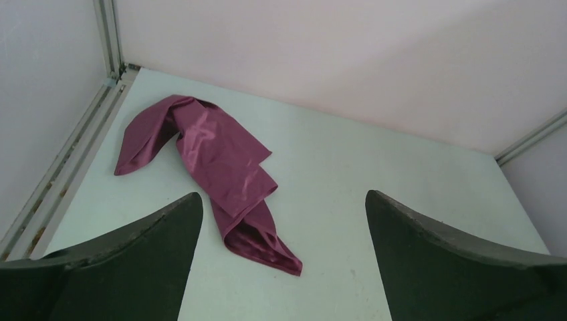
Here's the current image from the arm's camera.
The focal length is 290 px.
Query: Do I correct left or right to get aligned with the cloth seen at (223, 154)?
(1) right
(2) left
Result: (2) left
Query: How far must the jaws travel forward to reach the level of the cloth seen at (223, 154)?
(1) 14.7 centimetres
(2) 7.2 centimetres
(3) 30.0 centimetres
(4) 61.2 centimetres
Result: (3) 30.0 centimetres
